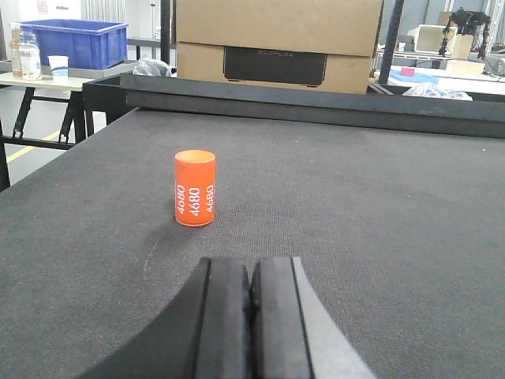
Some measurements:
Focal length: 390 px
(1) Which one is less deep in the scene, the orange cylinder or the blue crate?
Solution: The orange cylinder
(2) real length of the orange cylinder? Answer in metres.
Solution: 0.09 m
(3) Check whether the width of the orange cylinder is under 0.11 m.
Solution: Yep
(4) Need the farther of the cardboard box and the pale side table from the camera.
Solution: The pale side table
